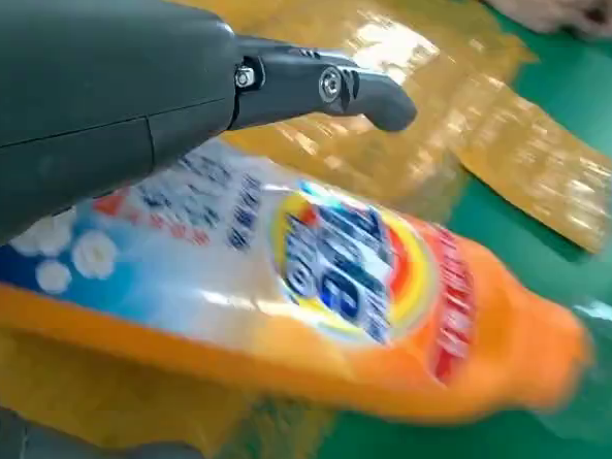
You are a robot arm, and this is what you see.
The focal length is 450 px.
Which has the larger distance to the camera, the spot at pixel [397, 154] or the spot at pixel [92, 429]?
The spot at pixel [397, 154].

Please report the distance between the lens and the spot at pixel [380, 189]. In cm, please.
~28.3 cm.

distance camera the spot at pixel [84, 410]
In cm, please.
~17.5 cm.

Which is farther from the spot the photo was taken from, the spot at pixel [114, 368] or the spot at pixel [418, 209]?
The spot at pixel [418, 209].

